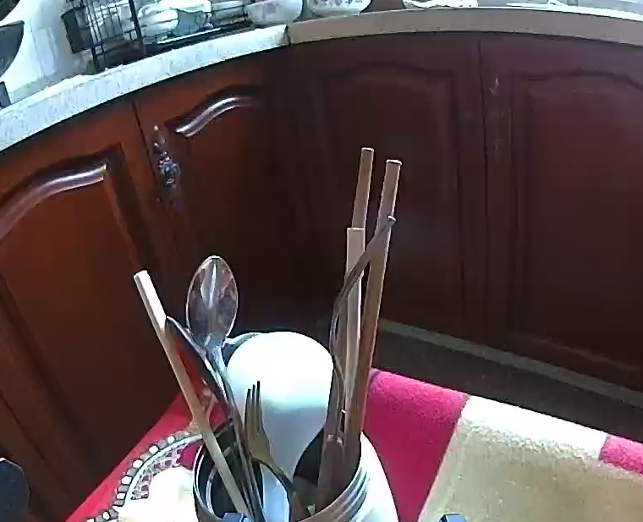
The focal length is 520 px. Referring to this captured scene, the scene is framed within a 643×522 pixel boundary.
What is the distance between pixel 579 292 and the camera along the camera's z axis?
0.92 m

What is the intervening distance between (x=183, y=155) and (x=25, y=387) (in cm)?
46.4

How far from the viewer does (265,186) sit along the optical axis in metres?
1.08

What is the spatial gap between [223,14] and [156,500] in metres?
1.29

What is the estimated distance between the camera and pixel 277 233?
44.79 inches

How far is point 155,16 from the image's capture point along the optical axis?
3.696 ft

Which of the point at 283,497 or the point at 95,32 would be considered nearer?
the point at 283,497

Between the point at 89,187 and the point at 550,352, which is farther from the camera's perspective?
the point at 550,352

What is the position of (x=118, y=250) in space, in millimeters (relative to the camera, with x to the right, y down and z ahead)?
(-325, -29, 807)

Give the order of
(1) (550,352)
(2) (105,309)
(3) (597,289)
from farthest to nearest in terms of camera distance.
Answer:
1. (1) (550,352)
2. (3) (597,289)
3. (2) (105,309)

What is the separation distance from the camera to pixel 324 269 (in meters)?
1.27

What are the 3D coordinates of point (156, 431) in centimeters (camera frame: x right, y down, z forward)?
(-15.0, 14.7, 43.5)

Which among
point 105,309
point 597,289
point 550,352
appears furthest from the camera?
point 550,352

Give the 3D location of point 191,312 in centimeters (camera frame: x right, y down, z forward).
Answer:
(-5.9, 2.2, 23.3)

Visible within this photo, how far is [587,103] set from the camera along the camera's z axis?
2.488ft

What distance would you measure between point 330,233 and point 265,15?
627mm

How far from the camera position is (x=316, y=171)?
1151 millimetres

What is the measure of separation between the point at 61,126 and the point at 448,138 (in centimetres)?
65.6

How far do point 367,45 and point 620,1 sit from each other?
69.7 centimetres

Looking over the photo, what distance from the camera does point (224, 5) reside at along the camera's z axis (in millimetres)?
1299

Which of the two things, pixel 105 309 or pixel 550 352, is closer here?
pixel 105 309

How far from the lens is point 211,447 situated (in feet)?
0.76

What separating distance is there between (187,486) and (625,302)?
0.84 meters
